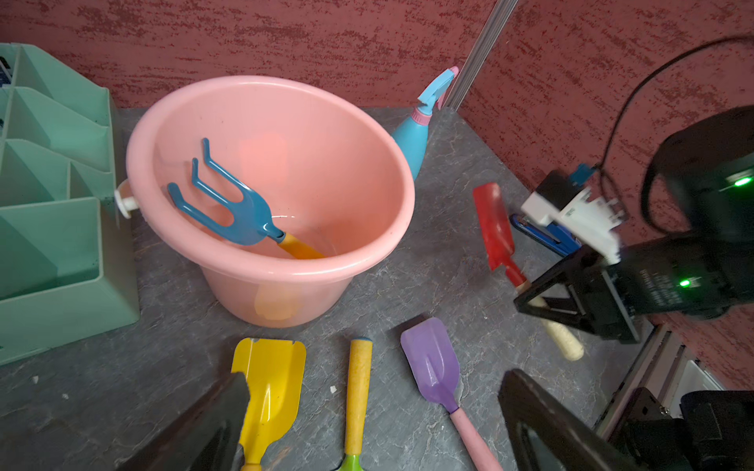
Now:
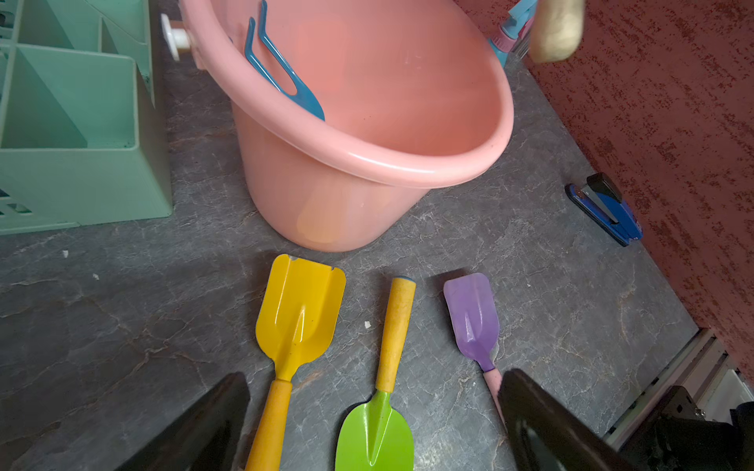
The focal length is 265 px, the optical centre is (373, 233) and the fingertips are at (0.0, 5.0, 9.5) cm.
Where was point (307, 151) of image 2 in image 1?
[236, 276]
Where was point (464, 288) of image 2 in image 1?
[422, 335]
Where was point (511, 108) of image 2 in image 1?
[411, 191]
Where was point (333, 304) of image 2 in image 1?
[296, 377]
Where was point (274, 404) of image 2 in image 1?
out of view
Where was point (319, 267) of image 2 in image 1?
[281, 343]
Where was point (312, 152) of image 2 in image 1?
[239, 276]
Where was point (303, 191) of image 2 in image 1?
[251, 289]
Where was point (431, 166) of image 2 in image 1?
[338, 264]
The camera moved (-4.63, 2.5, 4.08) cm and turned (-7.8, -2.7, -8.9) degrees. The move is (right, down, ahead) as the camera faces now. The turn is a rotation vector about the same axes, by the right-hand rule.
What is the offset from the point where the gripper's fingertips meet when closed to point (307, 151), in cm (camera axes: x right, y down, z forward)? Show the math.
In image 1: (236, 276)
Lens distortion: small, but non-square pixels can throw off triangulation
Depth ≈ 12.1 cm
Right of the camera ≈ -3.0 cm
Down from the camera ≈ -3.5 cm
Offset = (right, down, depth) − fingertips = (-3.0, -3.5, 12.1) − (0.0, 5.0, 9.5) = (-3.0, -8.5, 2.6) cm
If I closed now, would that point be between the fingertips? no
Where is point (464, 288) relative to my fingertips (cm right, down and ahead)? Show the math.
In image 1: (422, 335)
Lens distortion: small
Without the rotation = (422, 335) rotated by (7.8, 2.7, 8.9) degrees = (419, 303)
Parallax in x = 419 − 464 = -45 px
Pixels from centre = 419 − 373 = 46 px
Depth = (focal length × move right − pixels from centre × move ahead) / parallax = (265 × (-4.63) − 46 × 4.08) / (-45) = (-1226.95 − 187.68) / (-45) = -1414.63 / (-45) = 31.4 cm
Right of the camera ≈ 10.7 cm
Down from the camera ≈ 6.1 cm
Offset = (right, down, depth) − fingertips = (10.7, 6.1, 31.4) − (0.0, 5.0, 9.5) = (10.7, 1.1, 21.9) cm
If I closed now, would that point be between the fingertips? no
